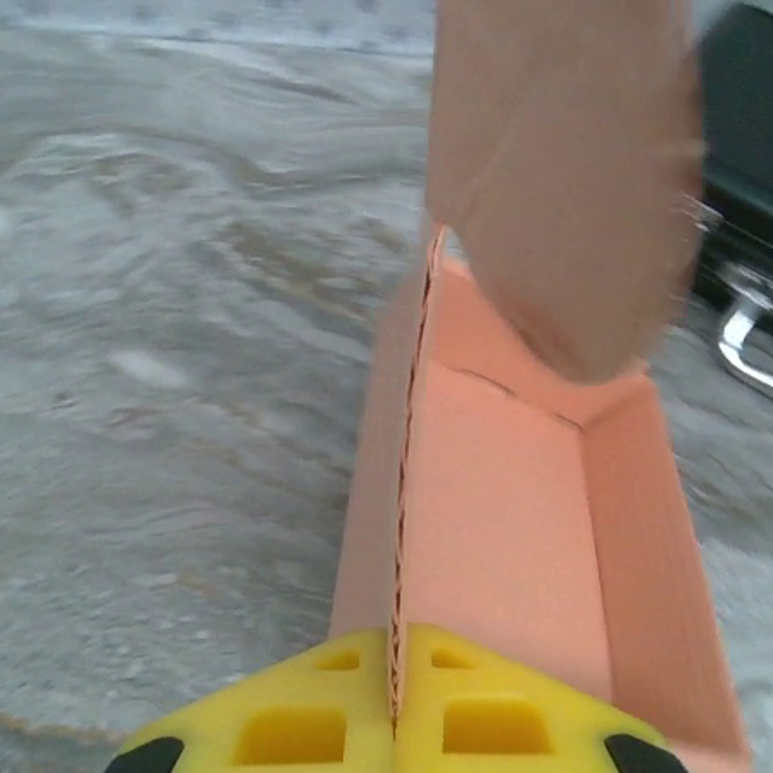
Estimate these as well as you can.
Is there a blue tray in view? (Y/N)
N

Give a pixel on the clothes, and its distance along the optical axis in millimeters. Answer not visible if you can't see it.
not visible

Looking down the gripper's axis, how far ahead of the tips is the paper box @ (509, 520)? (Unit: millimeters) No need to be exact. Digits only. Answer not visible if you can't see it.
136

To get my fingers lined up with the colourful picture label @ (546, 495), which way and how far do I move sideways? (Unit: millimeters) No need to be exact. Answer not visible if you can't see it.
not visible

